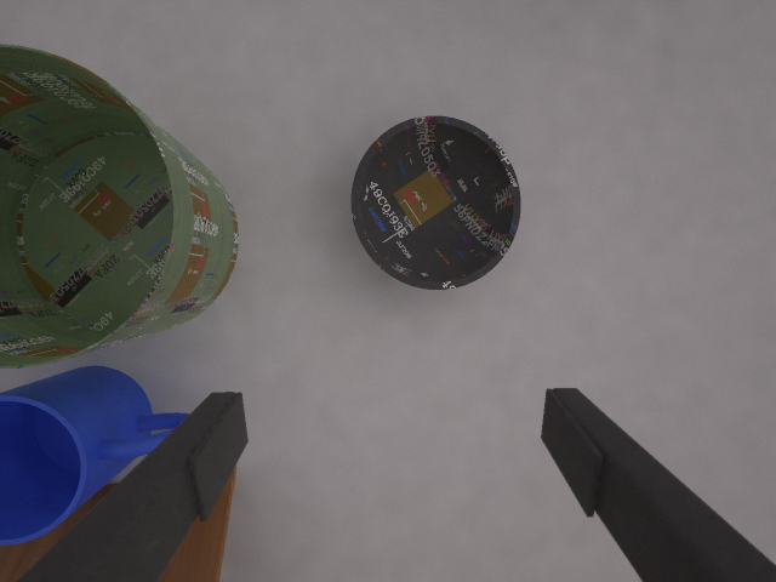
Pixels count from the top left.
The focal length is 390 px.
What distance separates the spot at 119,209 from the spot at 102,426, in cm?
~13.1 cm
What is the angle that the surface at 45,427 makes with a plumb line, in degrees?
~90 deg
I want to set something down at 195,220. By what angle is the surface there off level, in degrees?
~90 deg
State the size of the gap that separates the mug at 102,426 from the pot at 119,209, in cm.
~2.3 cm
